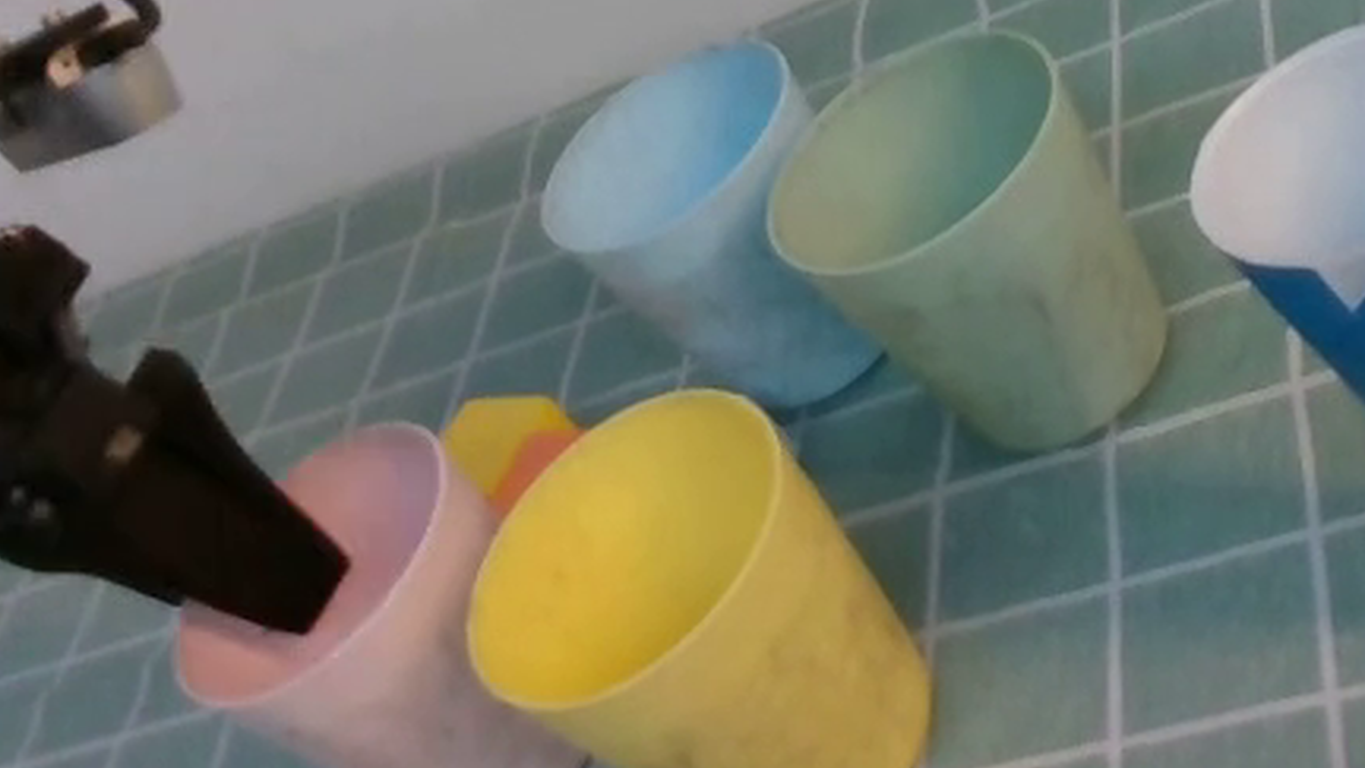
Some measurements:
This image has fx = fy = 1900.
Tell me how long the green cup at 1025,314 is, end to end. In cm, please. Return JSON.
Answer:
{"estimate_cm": 10.6}
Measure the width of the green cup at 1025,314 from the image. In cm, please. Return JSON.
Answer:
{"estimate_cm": 7.0}
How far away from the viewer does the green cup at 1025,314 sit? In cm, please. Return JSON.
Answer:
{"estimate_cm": 44.3}
